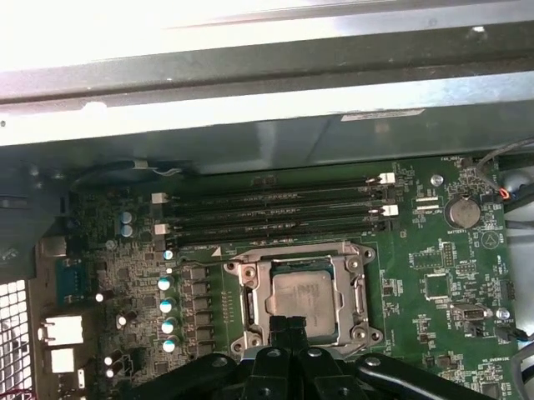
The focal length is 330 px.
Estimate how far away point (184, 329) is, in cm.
22.6
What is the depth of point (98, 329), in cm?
22.1
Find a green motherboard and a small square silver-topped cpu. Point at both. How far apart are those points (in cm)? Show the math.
Green motherboard: at (420, 222), depth ≈ 22.6 cm
Small square silver-topped cpu: at (301, 293), depth ≈ 21.7 cm
Difference across the image ≈ 9.4 cm
Depth difference = 22.6 - 21.7 = 0.9 cm
Total distance = √(difference across the image² + depth difference²) = √(9.4² + 0.9²) = 9.4 cm
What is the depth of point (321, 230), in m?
0.23
